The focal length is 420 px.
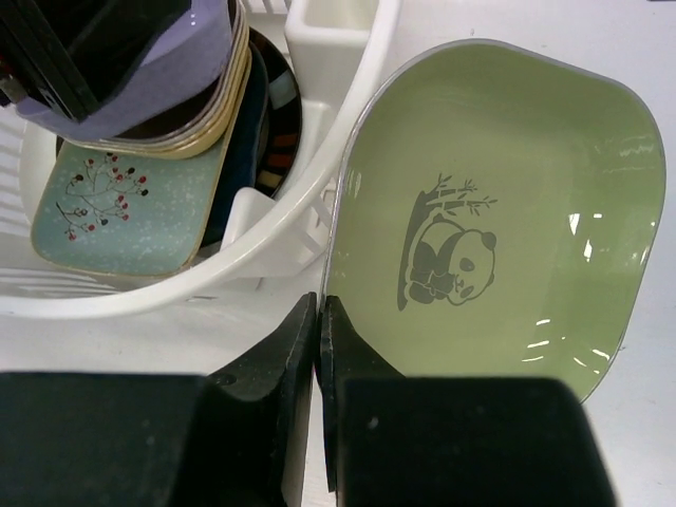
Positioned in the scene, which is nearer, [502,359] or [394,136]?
[394,136]

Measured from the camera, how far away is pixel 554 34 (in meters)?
0.362

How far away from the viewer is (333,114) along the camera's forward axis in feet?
1.179

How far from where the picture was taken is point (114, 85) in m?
0.170

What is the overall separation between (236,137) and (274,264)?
10.4 centimetres

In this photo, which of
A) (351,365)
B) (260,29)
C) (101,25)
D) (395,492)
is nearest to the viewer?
(395,492)

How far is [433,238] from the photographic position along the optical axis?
0.181 metres

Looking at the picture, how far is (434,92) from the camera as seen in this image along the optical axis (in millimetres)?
161

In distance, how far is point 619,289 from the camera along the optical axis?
19.9 cm

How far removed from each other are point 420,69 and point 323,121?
220mm

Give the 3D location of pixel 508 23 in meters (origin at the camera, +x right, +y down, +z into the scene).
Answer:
(0.155, -0.215, 0.372)

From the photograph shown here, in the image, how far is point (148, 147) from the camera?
0.281 metres

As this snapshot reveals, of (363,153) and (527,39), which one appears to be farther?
(527,39)

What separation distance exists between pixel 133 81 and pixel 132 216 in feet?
0.389

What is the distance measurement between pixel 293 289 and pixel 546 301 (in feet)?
0.687

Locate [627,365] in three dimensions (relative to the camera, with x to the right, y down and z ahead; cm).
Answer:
(20.9, 7.7, 29.5)

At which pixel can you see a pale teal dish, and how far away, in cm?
(127, 206), 31.3 cm

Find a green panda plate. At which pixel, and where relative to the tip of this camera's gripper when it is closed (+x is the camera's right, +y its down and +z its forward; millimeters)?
[496,222], offset (79, -34, 40)

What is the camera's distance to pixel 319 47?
290 millimetres
